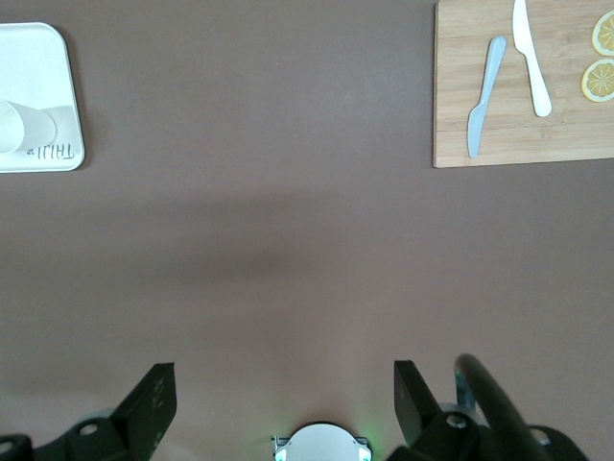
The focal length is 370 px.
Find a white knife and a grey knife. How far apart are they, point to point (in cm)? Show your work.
White knife: pixel (531, 57), depth: about 54.4 cm
Grey knife: pixel (483, 97), depth: about 55.6 cm
Gap across the image: about 8.6 cm
Depth gap = 55.6 - 54.4 = 1.2 cm
Distance = sqrt(gap across the image^2 + depth gap^2) = sqrt(8.6^2 + 1.2^2) = 8.7 cm
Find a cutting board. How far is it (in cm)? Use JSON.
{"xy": [499, 125], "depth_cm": 56.6}
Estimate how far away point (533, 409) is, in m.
0.70
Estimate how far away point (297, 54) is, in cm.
56.2
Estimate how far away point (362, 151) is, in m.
0.59
